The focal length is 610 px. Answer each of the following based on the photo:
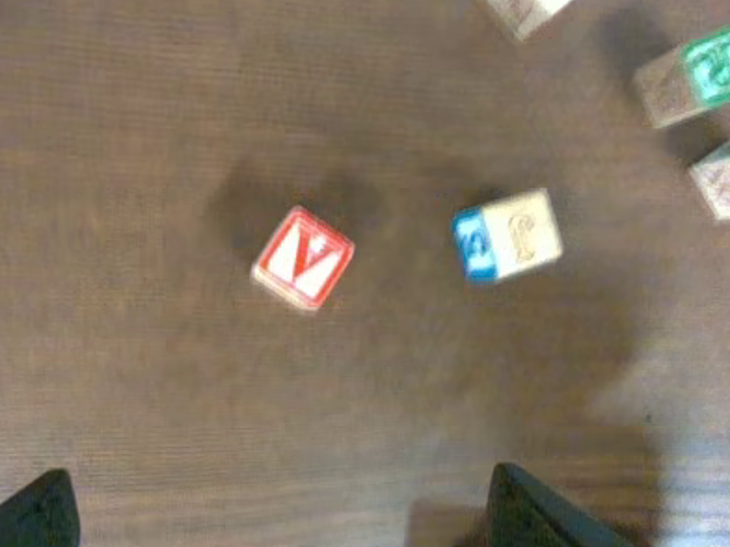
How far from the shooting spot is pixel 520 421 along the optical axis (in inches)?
11.54

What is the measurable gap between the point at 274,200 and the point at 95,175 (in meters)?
0.08

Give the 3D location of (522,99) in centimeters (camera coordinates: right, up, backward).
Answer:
(7.3, 8.3, -30.1)

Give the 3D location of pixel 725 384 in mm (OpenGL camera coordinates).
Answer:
(177, -55, -322)

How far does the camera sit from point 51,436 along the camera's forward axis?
0.24 m

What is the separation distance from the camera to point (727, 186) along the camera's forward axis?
30.8 centimetres

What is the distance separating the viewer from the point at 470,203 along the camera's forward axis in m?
0.29

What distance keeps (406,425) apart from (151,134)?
0.567ft

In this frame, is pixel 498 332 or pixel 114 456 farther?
pixel 498 332

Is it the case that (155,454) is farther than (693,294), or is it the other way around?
(693,294)

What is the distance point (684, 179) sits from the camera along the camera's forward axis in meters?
0.32

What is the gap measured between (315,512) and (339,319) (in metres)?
0.09

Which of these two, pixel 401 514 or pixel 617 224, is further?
pixel 617 224

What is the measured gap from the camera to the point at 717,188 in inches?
12.32

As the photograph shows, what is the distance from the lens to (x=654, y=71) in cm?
30.5

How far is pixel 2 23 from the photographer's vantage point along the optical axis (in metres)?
0.24

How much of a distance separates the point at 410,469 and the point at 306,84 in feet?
0.59

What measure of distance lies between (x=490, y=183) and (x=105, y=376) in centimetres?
19.6

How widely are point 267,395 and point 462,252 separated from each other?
0.360 feet

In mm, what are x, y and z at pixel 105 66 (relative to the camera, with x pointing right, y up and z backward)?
(-113, 90, -252)

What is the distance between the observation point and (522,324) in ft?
0.97
